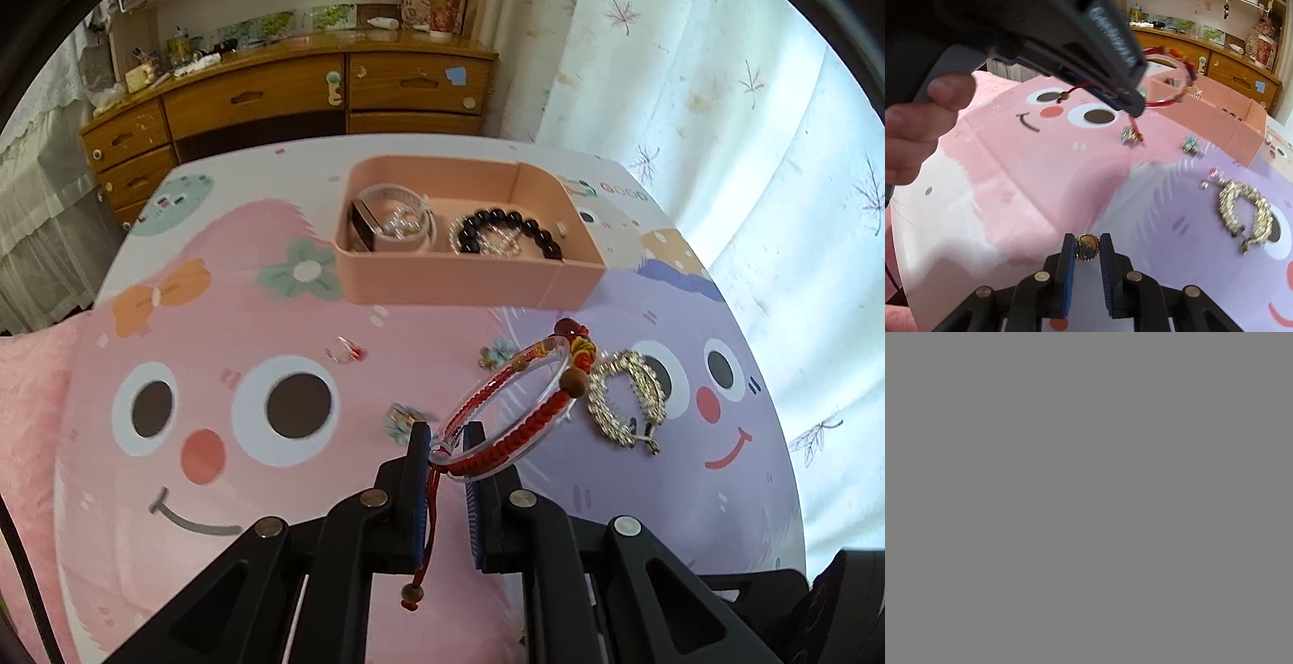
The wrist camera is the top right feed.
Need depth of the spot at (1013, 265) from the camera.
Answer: 4.9 in
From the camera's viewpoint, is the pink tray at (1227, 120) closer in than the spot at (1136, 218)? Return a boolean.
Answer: false
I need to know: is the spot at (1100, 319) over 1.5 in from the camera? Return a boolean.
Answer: true
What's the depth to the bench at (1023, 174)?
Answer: 7.4 in
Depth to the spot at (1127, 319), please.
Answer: 3.7 in
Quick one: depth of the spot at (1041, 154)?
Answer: 8.2 in
